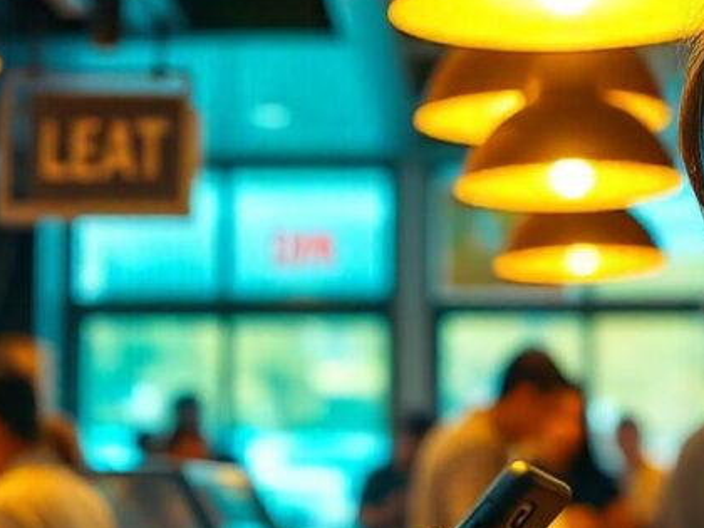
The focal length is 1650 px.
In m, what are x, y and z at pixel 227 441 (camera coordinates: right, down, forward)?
(-0.88, 1.26, 11.74)

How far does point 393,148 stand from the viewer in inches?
445

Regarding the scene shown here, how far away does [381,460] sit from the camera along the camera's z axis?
1150 centimetres

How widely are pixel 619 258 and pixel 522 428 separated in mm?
1471

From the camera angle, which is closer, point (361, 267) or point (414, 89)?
point (414, 89)

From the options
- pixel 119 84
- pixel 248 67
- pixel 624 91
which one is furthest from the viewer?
pixel 248 67

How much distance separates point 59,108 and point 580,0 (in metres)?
4.25

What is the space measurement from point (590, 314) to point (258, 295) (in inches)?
93.2

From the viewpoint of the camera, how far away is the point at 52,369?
11.5 metres

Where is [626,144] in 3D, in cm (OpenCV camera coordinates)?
(50, -22, 302)

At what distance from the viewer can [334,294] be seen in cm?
1178

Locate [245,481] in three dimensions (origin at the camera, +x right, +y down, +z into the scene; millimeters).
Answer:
(-306, 628, 4768)

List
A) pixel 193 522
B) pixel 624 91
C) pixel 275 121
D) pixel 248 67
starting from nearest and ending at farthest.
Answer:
1. pixel 624 91
2. pixel 193 522
3. pixel 248 67
4. pixel 275 121

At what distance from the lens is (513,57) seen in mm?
3131

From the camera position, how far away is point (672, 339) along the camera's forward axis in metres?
11.5

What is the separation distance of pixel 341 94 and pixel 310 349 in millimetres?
2659

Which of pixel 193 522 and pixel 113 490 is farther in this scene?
pixel 113 490

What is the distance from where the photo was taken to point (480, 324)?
11.6 m

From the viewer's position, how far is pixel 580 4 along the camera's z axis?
2368 mm

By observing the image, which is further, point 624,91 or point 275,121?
point 275,121

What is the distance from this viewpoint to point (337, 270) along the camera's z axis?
11795 mm

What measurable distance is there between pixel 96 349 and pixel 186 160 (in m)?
5.84

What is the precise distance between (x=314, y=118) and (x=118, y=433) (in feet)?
9.79
